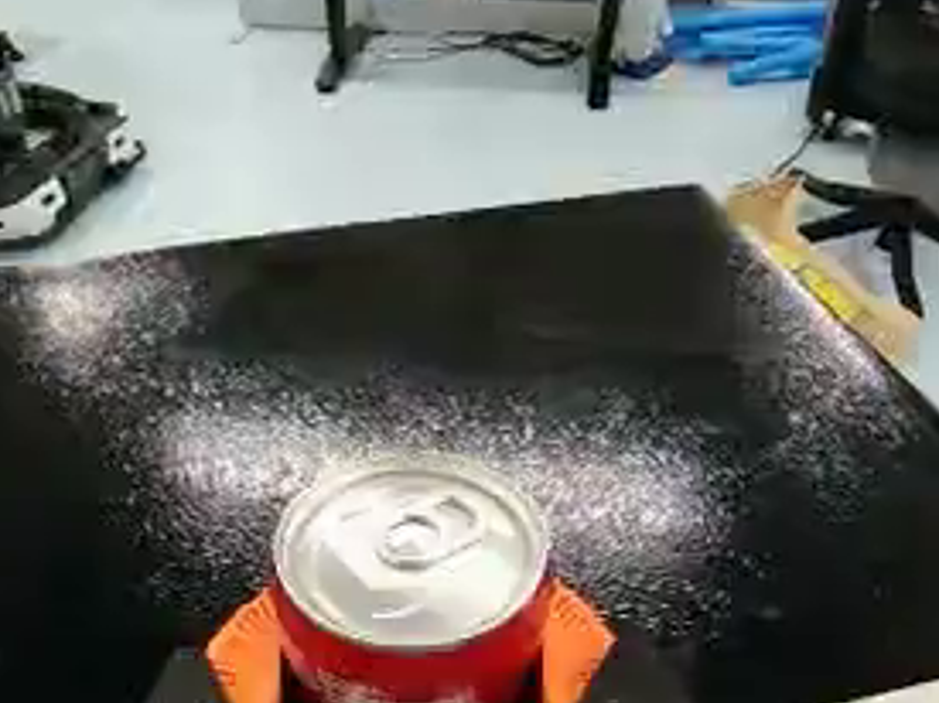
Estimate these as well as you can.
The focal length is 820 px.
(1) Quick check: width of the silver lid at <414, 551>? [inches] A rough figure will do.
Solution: 2 in.
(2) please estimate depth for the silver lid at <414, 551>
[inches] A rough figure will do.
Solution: 6 in.
